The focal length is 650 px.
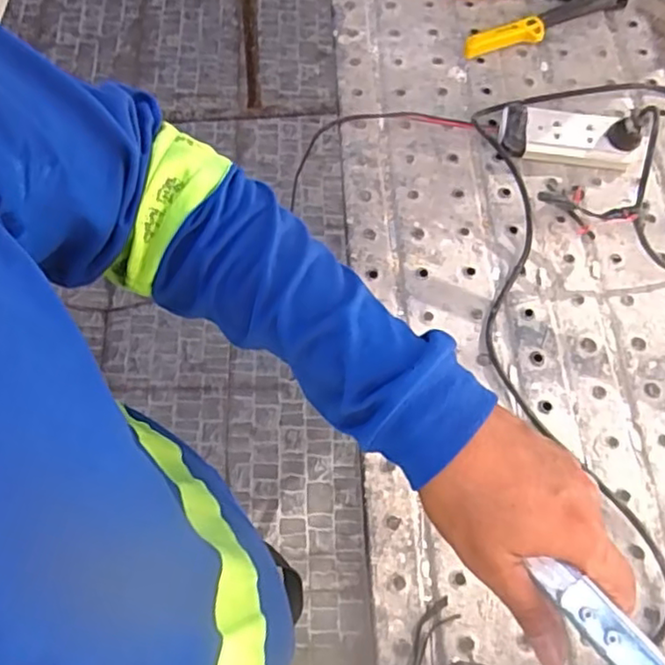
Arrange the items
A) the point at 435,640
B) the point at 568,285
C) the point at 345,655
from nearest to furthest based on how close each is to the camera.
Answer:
1. the point at 435,640
2. the point at 568,285
3. the point at 345,655

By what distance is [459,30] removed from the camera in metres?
0.861

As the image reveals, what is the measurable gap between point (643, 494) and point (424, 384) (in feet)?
1.326

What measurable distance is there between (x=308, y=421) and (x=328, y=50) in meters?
1.312

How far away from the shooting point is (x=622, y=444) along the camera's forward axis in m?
0.620

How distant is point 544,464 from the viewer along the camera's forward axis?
1.020 feet

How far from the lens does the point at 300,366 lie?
0.340m

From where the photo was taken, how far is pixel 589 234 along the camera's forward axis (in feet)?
2.335

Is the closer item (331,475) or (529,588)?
(529,588)

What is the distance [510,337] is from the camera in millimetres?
662

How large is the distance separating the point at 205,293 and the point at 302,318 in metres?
0.060

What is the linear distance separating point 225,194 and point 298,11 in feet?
7.203

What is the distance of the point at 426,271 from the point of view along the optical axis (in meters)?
0.693

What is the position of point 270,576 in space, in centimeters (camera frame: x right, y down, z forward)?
(-4.2, 16.5, 43.6)

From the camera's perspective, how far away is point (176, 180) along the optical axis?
1.139ft

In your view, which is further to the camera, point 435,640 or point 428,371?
point 435,640

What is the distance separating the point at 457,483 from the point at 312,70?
2.027 meters

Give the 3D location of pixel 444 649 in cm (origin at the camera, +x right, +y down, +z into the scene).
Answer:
(9.3, 26.5, 54.1)

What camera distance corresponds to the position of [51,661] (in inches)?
8.72

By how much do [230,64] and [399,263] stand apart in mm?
1655

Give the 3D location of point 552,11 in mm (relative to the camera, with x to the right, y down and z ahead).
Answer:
(294, -429, 867)

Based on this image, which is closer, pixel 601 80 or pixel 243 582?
pixel 243 582

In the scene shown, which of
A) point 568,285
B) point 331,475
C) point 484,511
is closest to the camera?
point 484,511
